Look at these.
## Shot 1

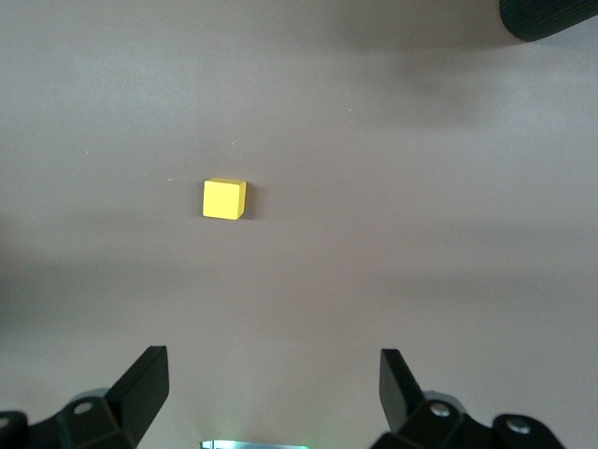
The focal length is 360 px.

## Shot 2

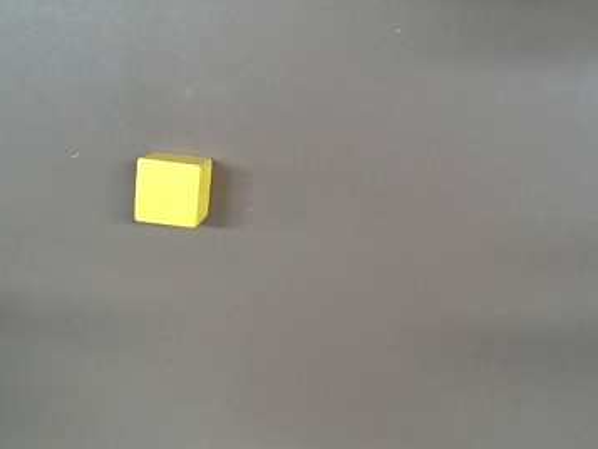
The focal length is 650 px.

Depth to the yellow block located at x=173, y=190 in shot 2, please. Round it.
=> ~0.50 m
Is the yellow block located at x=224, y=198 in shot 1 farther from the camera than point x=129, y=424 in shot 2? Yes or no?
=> no
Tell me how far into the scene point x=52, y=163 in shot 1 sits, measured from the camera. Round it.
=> ~0.55 m
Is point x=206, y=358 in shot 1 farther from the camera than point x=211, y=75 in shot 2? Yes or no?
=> yes
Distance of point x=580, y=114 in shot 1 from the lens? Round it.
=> ~0.49 m
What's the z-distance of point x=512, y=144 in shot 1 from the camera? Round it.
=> ~0.50 m
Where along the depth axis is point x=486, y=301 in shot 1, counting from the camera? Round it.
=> ~0.56 m
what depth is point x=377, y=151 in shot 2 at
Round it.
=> ~0.53 m
